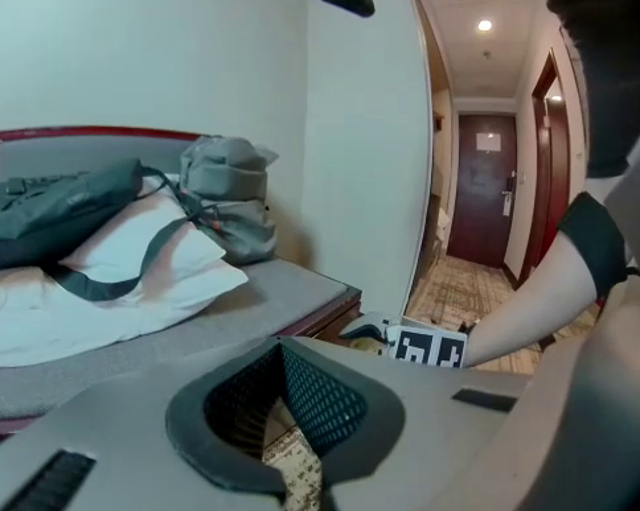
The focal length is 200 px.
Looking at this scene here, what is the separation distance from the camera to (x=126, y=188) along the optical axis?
235mm

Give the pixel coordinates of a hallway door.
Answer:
[487,188]

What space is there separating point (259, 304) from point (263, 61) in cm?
106.8

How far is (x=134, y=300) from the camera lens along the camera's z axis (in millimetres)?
225

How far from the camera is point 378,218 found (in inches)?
36.64

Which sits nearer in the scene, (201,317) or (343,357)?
(343,357)

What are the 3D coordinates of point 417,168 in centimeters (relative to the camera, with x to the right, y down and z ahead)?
(41.9, -35.3, 78.4)

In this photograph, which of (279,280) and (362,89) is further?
(362,89)

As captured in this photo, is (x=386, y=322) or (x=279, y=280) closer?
(x=386, y=322)

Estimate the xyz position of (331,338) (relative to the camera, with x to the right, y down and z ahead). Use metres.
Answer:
(0.029, 0.185, 0.439)

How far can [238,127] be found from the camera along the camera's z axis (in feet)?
2.284

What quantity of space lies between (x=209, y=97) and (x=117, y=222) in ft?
2.096

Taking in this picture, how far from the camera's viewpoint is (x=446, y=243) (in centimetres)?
273.2

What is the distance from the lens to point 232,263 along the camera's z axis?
1.635 ft

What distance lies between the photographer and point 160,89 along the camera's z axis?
1.312ft

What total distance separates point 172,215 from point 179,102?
1.754ft

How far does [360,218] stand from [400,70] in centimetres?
72.1

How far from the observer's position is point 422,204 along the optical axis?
2.654 ft
